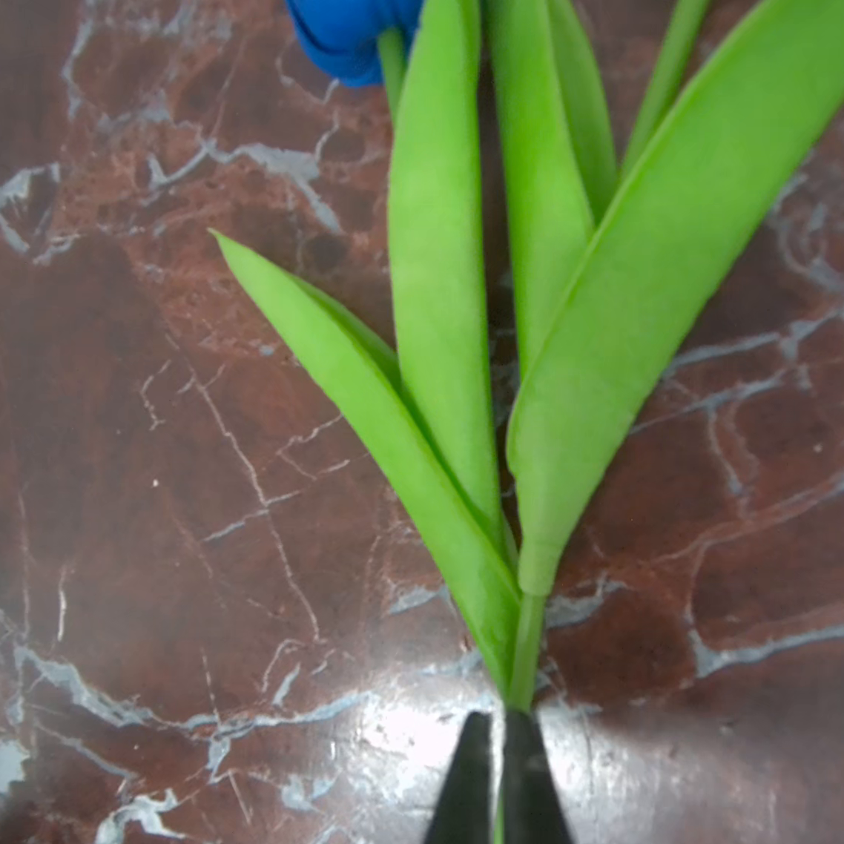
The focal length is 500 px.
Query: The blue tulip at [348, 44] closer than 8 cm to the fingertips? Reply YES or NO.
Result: NO
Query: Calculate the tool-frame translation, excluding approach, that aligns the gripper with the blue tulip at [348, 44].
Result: 2.7 cm left, then 11.0 cm up
